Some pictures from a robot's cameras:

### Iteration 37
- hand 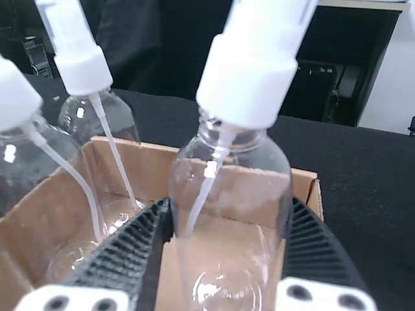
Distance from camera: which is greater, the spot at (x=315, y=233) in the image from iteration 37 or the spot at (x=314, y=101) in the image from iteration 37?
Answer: the spot at (x=314, y=101) in the image from iteration 37
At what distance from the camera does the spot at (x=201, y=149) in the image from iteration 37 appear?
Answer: 99 mm

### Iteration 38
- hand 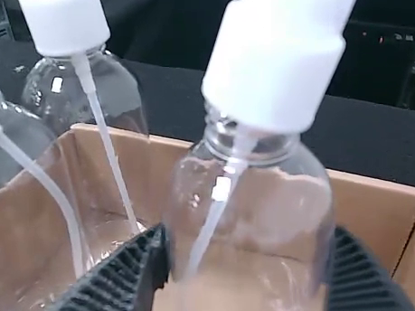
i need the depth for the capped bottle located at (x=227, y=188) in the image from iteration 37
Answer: 100 mm

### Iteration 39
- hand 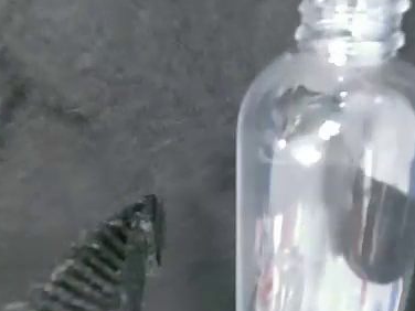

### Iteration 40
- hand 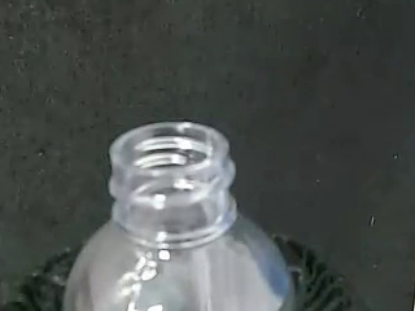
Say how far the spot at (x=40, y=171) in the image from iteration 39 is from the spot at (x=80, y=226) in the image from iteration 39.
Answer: 21 mm
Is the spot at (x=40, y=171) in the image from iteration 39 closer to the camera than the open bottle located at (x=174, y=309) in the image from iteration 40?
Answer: no
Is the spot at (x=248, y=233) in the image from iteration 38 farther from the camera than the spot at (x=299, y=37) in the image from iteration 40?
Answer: no
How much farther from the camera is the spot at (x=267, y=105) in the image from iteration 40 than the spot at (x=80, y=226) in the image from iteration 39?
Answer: 74 mm
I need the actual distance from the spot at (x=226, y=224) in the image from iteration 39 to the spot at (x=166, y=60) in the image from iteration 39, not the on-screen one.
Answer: 52 mm
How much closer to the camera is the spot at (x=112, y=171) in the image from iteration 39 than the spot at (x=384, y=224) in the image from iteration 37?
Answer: 65 mm
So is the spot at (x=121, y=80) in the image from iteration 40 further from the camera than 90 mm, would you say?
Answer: yes
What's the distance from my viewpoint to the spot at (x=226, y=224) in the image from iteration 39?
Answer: 146 mm
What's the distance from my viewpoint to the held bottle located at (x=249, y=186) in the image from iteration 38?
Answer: 101 mm
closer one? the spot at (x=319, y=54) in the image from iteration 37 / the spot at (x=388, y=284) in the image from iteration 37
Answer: the spot at (x=388, y=284) in the image from iteration 37
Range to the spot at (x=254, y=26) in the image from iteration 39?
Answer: 117 mm
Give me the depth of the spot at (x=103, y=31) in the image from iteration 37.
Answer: 439 mm
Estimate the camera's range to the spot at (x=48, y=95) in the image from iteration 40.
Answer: 208 mm
